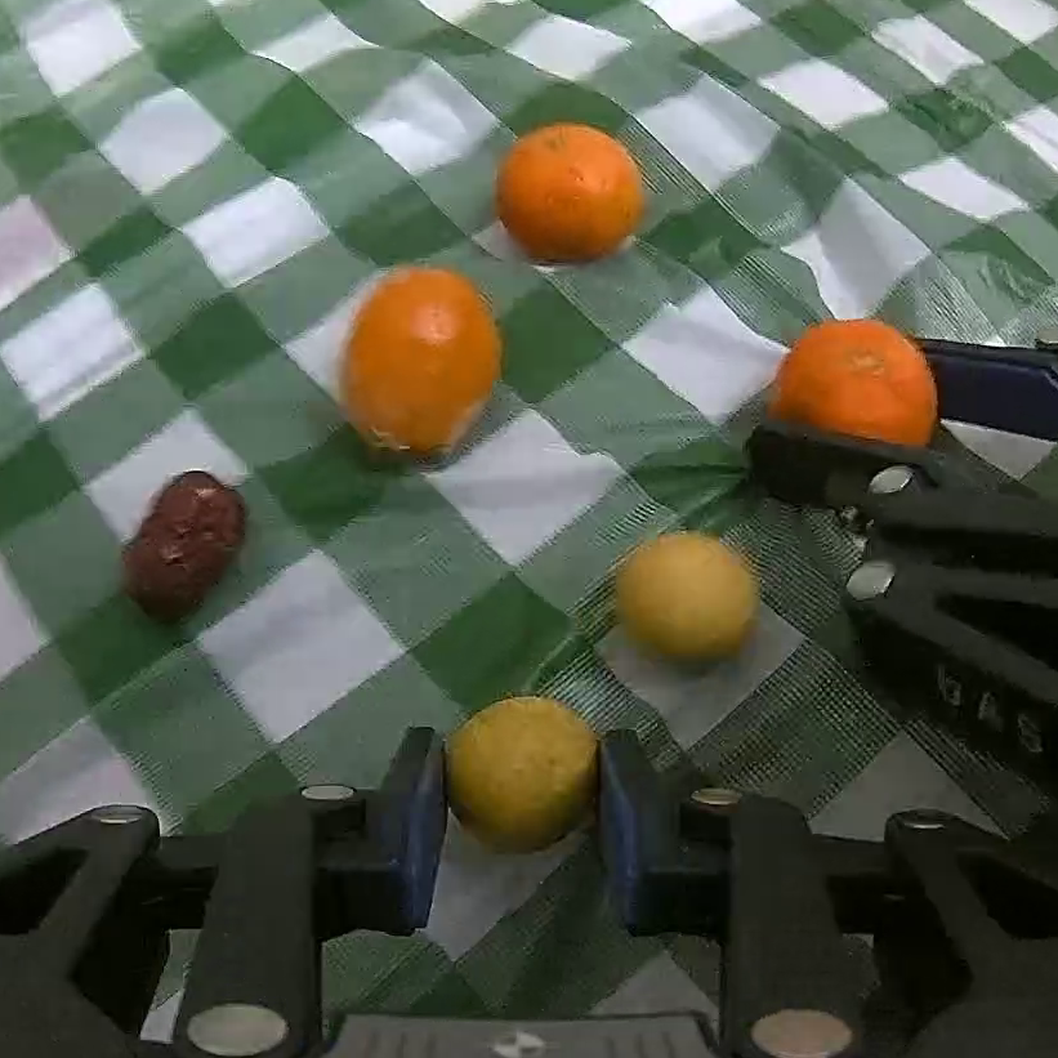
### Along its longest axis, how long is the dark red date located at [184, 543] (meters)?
0.032 m

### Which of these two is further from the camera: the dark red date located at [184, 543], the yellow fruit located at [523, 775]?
the dark red date

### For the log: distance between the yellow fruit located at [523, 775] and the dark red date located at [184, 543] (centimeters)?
9.1 cm

